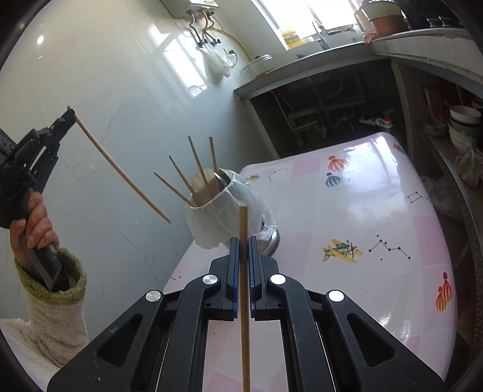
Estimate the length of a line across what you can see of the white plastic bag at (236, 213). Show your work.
Physical span ≈ 13.6 cm
Edge pixels: (199, 246), (258, 195)
Span in pixels = √((258 − 199)² + (246 − 195)²) = 78 px
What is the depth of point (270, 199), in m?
0.499
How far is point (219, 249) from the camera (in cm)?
44.4
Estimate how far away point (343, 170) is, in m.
0.429
